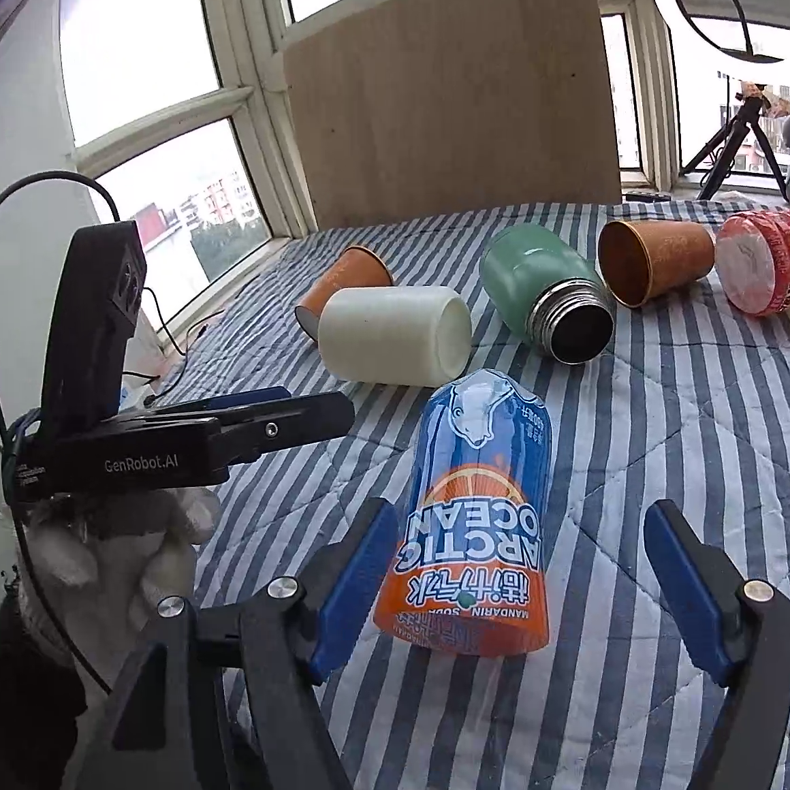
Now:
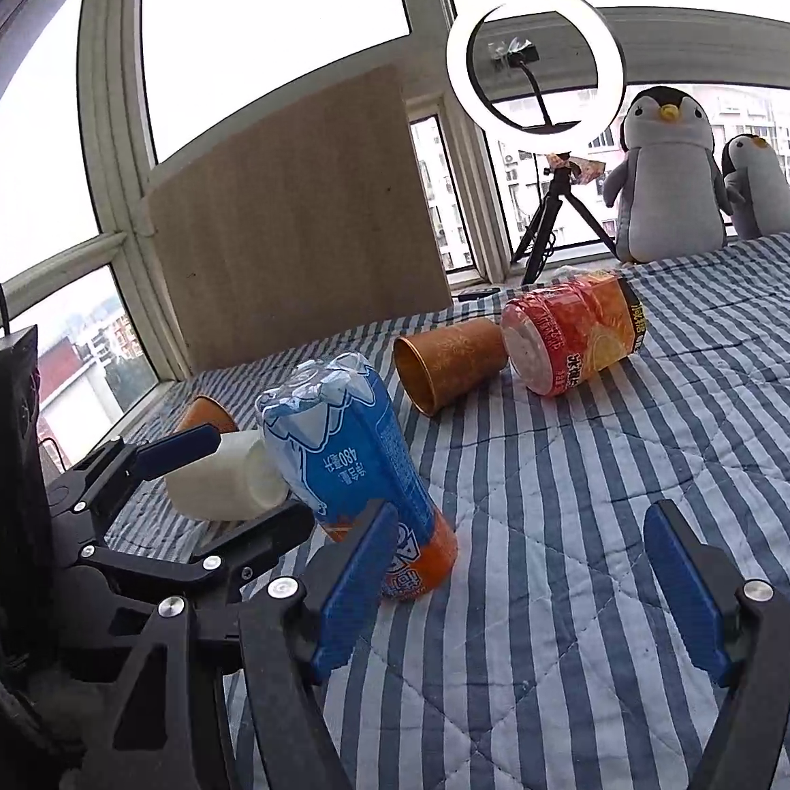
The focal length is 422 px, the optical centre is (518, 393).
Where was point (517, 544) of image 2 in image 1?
[746, 454]
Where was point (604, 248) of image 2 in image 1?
[773, 185]
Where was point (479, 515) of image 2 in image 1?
[705, 419]
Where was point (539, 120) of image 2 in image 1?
[740, 46]
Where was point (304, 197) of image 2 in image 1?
[476, 67]
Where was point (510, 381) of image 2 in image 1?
[710, 291]
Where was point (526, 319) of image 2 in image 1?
[759, 236]
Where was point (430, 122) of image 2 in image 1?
[616, 20]
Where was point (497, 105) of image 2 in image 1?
[695, 20]
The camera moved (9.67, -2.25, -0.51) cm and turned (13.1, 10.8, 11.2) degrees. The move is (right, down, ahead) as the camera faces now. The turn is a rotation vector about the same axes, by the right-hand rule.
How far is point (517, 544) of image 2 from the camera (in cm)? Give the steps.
Same point in image 1: (746, 454)
Lens distortion: too large to triangulate
Depth by eye ≈ 22.3 cm
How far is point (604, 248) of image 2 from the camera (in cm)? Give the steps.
Same point in image 1: (773, 185)
Lens distortion: too large to triangulate
Depth by eye ≈ 67.8 cm
